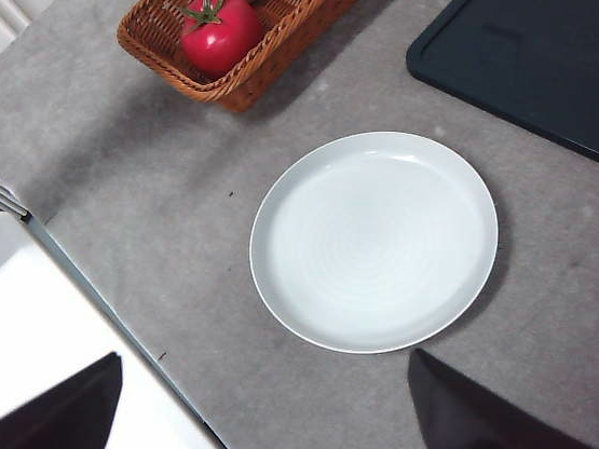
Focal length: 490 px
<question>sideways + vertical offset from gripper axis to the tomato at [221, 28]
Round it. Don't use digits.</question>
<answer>four centimetres left, ten centimetres up</answer>
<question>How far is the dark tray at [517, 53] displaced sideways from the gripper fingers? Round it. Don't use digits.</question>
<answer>twenty-one centimetres right</answer>
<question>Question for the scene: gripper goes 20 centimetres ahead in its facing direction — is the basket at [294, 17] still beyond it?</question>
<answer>yes</answer>
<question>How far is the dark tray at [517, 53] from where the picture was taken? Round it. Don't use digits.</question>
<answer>forty centimetres</answer>
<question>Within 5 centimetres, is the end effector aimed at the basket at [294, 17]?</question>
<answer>no</answer>
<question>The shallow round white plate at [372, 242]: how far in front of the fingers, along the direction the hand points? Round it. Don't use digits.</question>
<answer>twenty-five centimetres</answer>
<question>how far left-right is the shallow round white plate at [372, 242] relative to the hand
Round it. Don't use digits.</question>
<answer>eight centimetres right</answer>
